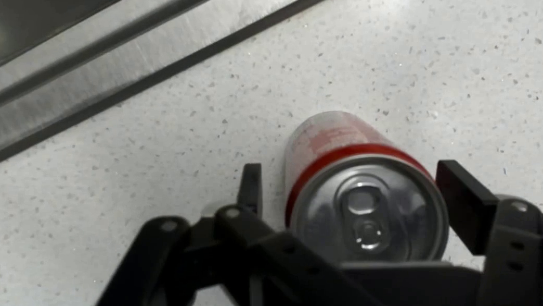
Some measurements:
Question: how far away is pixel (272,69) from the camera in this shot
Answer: 23.4 cm

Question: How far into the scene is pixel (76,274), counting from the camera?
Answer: 25.7 cm

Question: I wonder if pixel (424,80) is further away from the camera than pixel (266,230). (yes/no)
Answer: Yes

